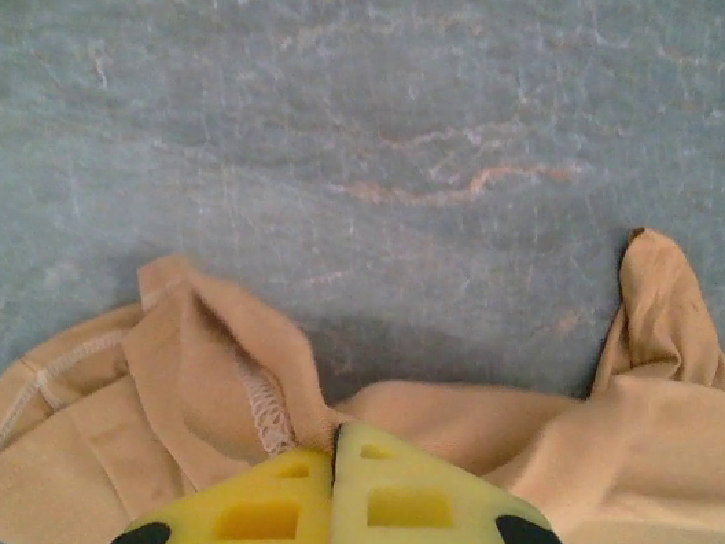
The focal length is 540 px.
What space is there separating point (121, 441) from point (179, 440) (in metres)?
0.030

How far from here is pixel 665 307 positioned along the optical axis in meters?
0.379

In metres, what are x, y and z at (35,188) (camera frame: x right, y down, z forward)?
(-0.157, -0.040, 0.246)

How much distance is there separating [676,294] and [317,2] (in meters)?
0.305

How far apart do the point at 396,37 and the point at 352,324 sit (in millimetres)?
171

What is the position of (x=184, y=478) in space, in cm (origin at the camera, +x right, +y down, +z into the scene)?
(-8.4, 9.7, 25.0)

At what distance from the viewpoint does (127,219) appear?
0.262 metres

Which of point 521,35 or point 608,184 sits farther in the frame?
point 608,184

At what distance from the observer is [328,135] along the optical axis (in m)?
0.302

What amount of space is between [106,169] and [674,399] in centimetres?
28.4

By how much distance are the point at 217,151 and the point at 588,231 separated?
0.821ft

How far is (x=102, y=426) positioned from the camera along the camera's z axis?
247mm

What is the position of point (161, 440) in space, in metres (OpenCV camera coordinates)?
(-0.094, 0.078, 0.246)

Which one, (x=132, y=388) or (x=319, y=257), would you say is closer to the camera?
(x=132, y=388)

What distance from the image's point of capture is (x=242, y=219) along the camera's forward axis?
0.284 meters

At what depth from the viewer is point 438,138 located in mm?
329

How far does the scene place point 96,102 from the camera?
0.839 feet

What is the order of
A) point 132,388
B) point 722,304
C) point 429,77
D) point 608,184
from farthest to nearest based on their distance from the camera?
point 722,304 → point 608,184 → point 429,77 → point 132,388

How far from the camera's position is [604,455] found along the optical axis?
23.2cm

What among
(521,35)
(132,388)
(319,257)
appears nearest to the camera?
(132,388)

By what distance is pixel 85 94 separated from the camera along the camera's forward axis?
25.4 centimetres

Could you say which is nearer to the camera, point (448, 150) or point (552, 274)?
point (448, 150)

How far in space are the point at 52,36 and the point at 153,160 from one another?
74 millimetres
